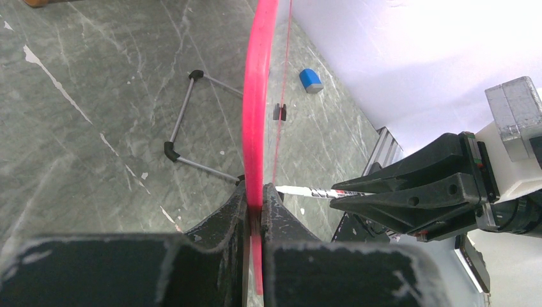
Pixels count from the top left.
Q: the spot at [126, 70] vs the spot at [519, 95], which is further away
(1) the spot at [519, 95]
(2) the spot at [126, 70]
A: 2
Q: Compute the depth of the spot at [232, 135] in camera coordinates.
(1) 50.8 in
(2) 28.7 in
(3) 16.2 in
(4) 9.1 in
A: 3
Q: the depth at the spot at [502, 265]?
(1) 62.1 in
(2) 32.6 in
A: 2
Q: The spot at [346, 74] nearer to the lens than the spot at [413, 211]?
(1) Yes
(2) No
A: 2
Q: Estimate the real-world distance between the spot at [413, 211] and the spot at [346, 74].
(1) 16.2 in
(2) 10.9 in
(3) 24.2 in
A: 3
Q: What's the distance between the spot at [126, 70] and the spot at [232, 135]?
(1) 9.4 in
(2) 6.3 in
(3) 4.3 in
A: 2
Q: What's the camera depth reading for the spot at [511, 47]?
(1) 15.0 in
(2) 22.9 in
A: 2
